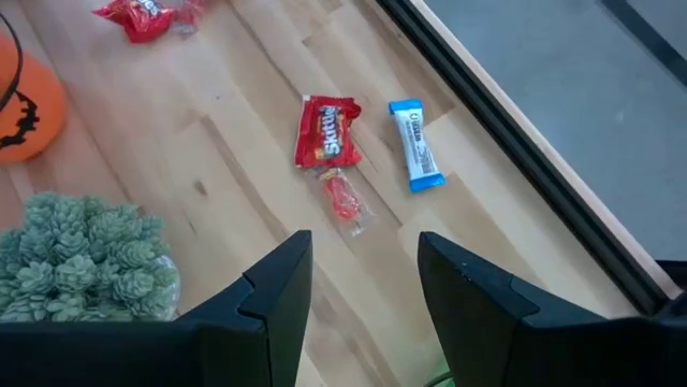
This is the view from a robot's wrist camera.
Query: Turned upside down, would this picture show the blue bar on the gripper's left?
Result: Yes.
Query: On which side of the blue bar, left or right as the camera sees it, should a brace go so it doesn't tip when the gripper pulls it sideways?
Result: Left.
